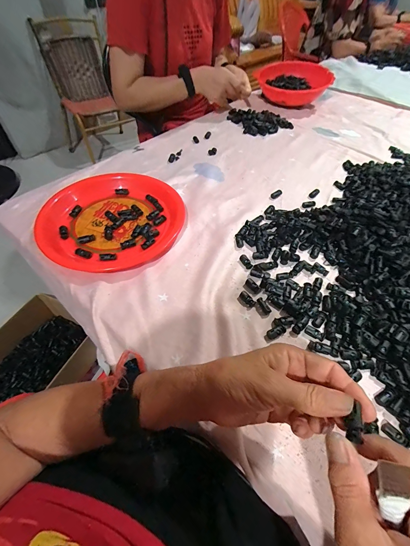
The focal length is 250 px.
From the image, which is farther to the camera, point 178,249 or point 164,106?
point 164,106

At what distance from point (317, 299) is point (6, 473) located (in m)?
0.412

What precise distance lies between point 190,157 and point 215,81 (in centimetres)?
26.1

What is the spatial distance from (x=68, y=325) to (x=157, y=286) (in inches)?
21.42

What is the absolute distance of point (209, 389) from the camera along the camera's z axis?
8.24 inches

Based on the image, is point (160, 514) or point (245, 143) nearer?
point (160, 514)

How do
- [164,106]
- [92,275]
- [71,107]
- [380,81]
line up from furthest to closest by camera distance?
[71,107] → [380,81] → [164,106] → [92,275]

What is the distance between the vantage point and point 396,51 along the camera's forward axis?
1086 millimetres

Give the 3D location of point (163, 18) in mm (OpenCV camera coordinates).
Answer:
(-106, -653, 641)

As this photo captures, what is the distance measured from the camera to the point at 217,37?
791 millimetres

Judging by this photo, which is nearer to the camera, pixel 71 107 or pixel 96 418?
pixel 96 418

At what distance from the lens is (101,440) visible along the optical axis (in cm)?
23.7

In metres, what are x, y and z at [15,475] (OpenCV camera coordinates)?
(-0.170, 0.182, 0.224)

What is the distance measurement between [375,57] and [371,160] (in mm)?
887

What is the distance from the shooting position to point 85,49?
1.278m

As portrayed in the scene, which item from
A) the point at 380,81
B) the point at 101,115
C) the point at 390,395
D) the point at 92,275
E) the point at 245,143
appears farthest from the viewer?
the point at 101,115

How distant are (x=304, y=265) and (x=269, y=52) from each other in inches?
82.29

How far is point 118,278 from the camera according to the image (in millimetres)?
403

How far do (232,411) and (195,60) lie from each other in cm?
94.9

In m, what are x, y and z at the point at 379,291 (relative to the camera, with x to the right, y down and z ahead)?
(0.269, 0.028, 0.386)

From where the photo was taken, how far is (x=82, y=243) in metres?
0.439

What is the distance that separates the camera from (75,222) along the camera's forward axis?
1.554 ft

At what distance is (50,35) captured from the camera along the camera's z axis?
1.163 meters
